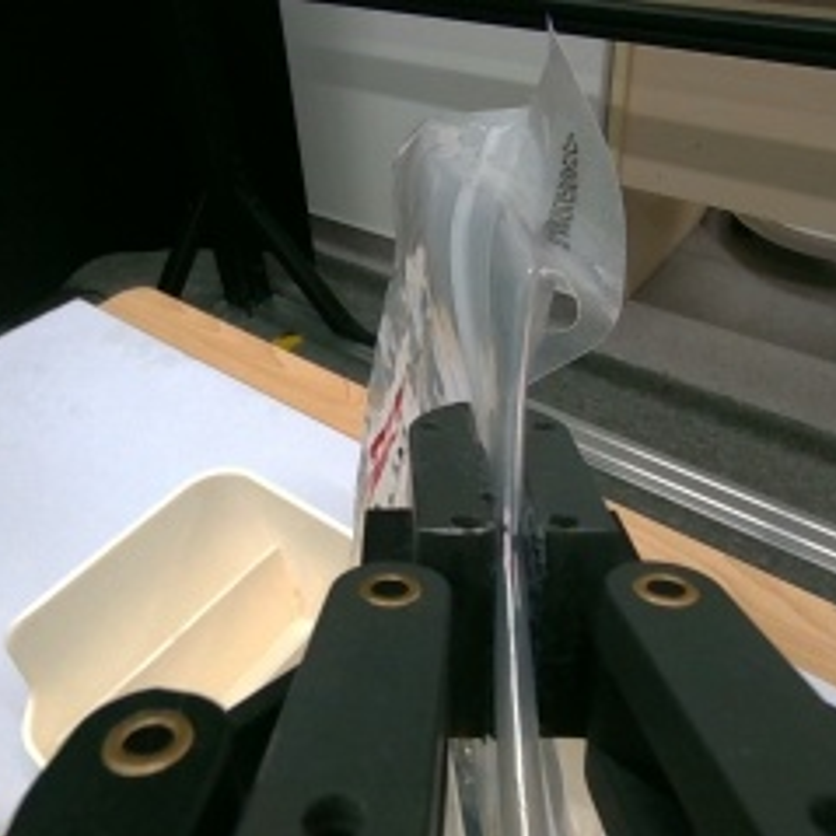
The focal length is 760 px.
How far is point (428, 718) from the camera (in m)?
0.055
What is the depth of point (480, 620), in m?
0.081
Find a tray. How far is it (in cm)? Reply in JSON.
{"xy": [148, 596], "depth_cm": 36.0}
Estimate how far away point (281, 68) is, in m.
1.408
